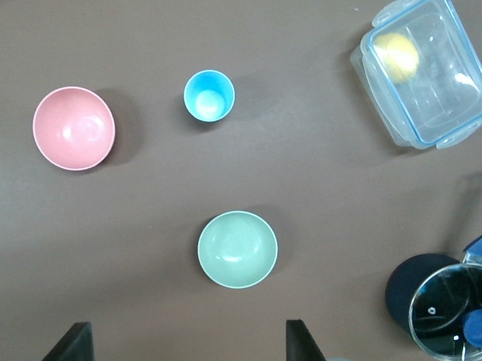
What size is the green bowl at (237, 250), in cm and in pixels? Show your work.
Physical span ~ 13.8 cm
Edge pixels: (209, 277), (265, 221)
Apparent span = sqrt((265 - 209)**2 + (277 - 221)**2) = 79 px
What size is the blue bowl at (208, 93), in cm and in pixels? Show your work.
Physical span ~ 8.1 cm
Edge pixels: (209, 70), (209, 121)
Apparent span = 121 - 70 = 51 px
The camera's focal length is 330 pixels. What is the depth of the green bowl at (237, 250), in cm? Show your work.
Distance from the camera = focal length * physical span / apparent span = 330 * 13.8 / 79 = 57.6 cm
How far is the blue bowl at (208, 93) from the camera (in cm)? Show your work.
Distance from the camera = focal length * physical span / apparent span = 330 * 8.1 / 51 = 52.4 cm
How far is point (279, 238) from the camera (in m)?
0.607
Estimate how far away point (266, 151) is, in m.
0.586
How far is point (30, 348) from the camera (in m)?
0.637
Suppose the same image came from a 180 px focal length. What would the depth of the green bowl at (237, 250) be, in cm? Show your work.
Distance from the camera = focal length * physical span / apparent span = 180 * 13.8 / 79 = 31.4 cm
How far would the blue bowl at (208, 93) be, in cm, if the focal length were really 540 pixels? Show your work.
Distance from the camera = focal length * physical span / apparent span = 540 * 8.1 / 51 = 85.8 cm
